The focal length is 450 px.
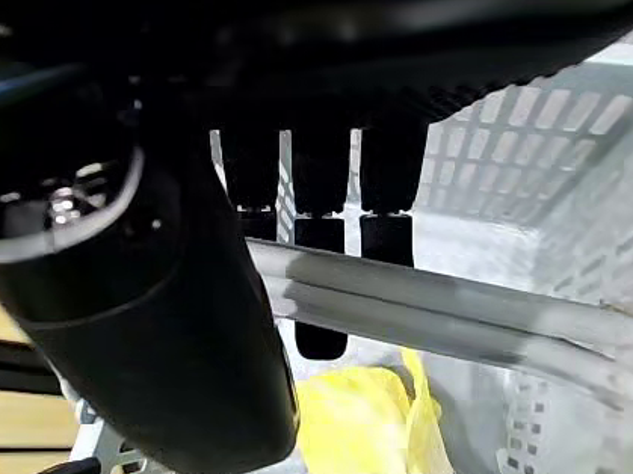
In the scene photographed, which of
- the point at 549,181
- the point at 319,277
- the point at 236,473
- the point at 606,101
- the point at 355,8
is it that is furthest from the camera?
the point at 549,181

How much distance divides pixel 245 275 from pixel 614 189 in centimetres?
28.9

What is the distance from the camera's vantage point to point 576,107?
27.8 cm

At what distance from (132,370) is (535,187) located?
0.355m

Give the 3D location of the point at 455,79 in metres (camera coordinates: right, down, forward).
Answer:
(0.018, -0.020, 0.061)

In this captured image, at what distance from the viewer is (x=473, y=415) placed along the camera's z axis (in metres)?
0.380

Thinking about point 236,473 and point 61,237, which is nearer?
point 61,237

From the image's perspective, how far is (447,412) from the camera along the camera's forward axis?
383 millimetres

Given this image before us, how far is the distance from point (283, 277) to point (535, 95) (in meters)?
0.224

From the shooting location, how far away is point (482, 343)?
12.3 centimetres

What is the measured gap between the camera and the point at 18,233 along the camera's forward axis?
50 mm

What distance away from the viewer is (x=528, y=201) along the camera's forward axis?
37.6cm

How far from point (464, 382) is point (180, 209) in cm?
38.0

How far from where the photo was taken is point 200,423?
0.245 ft

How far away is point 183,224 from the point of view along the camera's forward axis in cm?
5.7

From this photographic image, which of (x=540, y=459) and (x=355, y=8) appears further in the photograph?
(x=540, y=459)

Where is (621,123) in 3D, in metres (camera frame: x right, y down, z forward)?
(0.173, -0.064, 0.277)
